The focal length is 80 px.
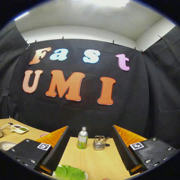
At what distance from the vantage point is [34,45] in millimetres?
1016

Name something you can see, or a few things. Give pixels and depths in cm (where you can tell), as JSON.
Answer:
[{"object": "small bottle", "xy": [83, 138], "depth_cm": 40.9}, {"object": "bowl", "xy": [7, 145]}, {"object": "white tray", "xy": [86, 176]}, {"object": "wooden table", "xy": [94, 159]}, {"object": "wire basket", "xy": [100, 143]}, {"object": "divided dish", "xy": [18, 128]}]

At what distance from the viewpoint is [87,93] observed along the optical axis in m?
0.79

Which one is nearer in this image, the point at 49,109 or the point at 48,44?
the point at 49,109

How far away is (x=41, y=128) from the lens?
0.70m

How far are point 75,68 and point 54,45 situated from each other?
0.66 metres

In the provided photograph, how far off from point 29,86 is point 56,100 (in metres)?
0.46

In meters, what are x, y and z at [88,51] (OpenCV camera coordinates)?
(-0.026, -0.559, 0.937)

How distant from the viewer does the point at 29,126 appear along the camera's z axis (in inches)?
28.43

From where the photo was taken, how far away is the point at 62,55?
0.91 metres

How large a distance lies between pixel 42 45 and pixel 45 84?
0.84 metres

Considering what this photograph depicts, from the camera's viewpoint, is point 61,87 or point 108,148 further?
point 61,87

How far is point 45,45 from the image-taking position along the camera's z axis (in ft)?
3.26

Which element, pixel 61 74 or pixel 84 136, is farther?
pixel 61 74

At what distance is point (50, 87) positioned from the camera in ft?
2.64

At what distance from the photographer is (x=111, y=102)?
0.78m

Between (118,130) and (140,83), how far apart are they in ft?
2.87

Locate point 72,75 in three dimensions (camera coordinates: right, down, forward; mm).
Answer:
(-186, -175, 828)
